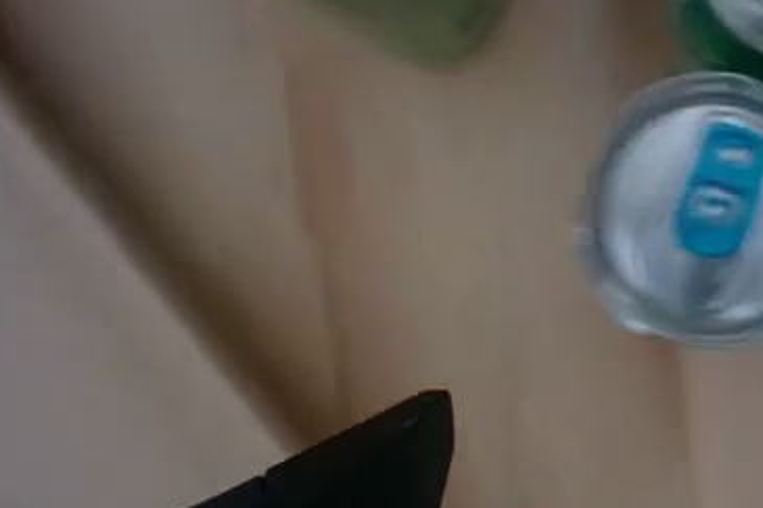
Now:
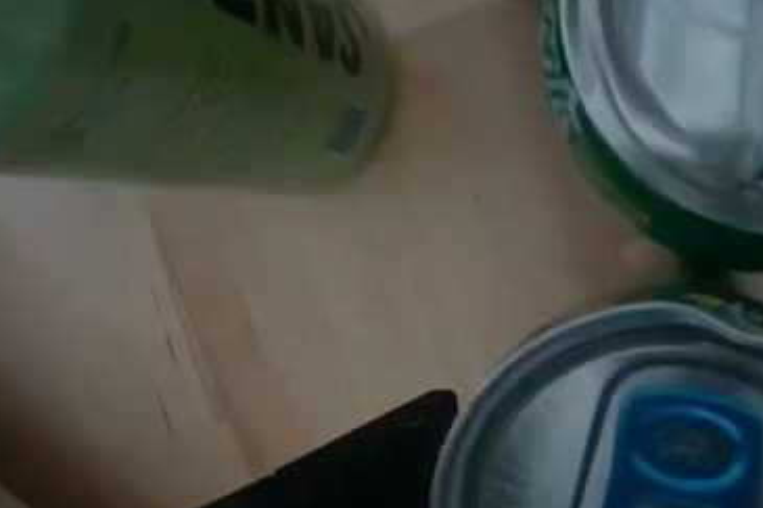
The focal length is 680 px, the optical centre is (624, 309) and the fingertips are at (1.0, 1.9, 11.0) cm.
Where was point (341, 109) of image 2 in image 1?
out of view
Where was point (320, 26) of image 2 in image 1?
out of view
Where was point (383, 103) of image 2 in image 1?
[495, 10]
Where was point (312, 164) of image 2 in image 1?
[440, 34]
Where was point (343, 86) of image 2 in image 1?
out of view
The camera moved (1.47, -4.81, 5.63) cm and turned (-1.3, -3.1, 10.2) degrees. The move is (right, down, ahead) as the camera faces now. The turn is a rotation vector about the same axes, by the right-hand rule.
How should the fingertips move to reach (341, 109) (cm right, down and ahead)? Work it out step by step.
Match in image 1: out of view, so can't triangulate
Estimated depth: about 17.2 cm
Right of the camera = (x - centre x) * depth / focal length = (341 - 624) * 17.2 / 680 = -7.2 cm
Down from the camera = (y - centre y) * depth / focal length = (109 - 309) * 17.2 / 680 = -5.1 cm
From the fingertips = (right, down, depth) - fingertips = (-7.2, -5.1, 17.2) - (1.0, 1.9, 11.0) = (-8.2, -7.0, 6.2) cm
Is that point where the fingertips would close? no
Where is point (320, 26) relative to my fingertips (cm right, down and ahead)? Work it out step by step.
Match in image 1: out of view, so can't triangulate
Estimated depth: about 15.8 cm
Right of the camera = (x - centre x) * depth / focal length = (320 - 624) * 15.8 / 680 = -7.1 cm
Down from the camera = (y - centre y) * depth / focal length = (26 - 309) * 15.8 / 680 = -6.6 cm
From the fingertips = (right, down, depth) - fingertips = (-7.1, -6.6, 15.8) - (1.0, 1.9, 11.0) = (-8.1, -8.5, 4.8) cm
Is that point where the fingertips would close? no
